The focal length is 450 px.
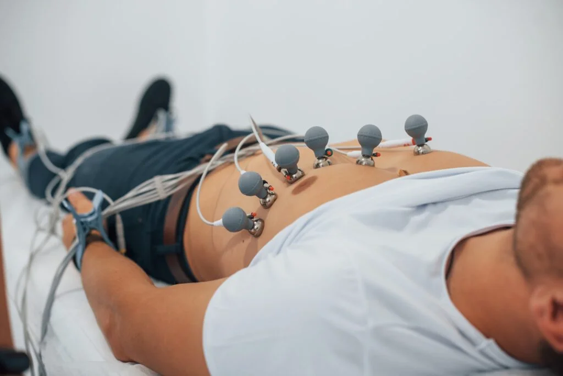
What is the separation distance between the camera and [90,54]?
1.73 meters

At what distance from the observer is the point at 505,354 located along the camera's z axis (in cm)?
51

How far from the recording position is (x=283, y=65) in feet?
4.49

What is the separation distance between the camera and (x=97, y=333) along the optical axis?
729 mm

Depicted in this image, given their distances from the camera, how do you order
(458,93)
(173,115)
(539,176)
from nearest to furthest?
(539,176) → (458,93) → (173,115)

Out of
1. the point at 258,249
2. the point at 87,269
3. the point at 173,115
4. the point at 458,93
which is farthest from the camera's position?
the point at 173,115

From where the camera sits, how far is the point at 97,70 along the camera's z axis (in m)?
1.75

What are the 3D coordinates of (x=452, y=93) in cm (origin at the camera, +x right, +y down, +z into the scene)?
(36, -20, 95)

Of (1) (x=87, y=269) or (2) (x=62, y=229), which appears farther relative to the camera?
(2) (x=62, y=229)

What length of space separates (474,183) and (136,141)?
815 mm

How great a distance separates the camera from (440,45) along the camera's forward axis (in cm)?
98

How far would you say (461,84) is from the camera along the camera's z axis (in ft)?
3.09

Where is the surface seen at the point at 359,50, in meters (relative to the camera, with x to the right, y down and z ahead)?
(0.20, -0.34, 1.13)

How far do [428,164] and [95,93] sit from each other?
148 cm

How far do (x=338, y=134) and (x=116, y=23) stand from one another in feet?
4.11

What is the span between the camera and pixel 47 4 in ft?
5.49

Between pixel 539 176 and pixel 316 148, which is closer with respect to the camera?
pixel 539 176

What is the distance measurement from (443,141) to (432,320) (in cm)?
50

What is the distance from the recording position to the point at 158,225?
828mm

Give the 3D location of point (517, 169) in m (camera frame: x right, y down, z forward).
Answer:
(0.43, -0.03, 0.82)

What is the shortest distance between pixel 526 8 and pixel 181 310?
0.86m

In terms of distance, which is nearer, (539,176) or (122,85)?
(539,176)

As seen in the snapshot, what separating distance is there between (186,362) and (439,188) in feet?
1.24
